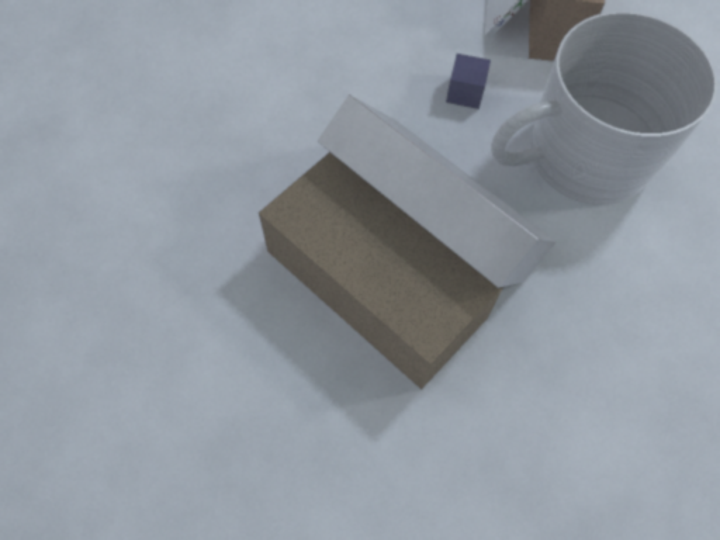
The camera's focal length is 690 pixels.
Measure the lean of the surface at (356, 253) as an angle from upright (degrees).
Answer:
approximately 90 deg
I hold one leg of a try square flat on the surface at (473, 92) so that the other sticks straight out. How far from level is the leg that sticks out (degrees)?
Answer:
approximately 1 deg
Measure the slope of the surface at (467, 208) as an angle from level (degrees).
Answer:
approximately 34 deg
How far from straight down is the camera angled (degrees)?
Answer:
approximately 25 deg
